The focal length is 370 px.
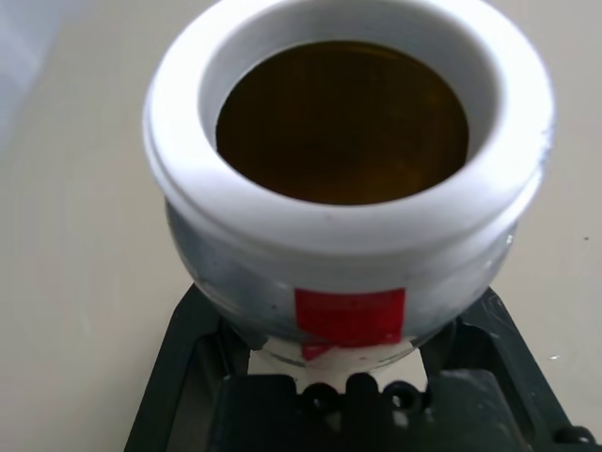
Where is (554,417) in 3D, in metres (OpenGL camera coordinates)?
(0.043, -0.032, -0.062)

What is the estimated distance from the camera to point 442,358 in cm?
8.6

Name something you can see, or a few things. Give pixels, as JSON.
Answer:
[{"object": "bottle", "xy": [348, 245]}]

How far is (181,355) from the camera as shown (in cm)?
7.7

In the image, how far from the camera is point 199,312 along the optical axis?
88mm

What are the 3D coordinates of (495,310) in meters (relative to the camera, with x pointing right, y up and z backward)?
(0.043, -0.018, -0.083)

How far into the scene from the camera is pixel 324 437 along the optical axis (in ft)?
0.180

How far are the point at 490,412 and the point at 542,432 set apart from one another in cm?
1.1

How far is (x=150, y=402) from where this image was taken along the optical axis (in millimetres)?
69

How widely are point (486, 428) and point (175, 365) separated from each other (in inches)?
2.25

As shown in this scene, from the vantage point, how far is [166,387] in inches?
2.81

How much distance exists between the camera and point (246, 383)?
0.064 m

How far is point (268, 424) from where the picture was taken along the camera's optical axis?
0.187 ft
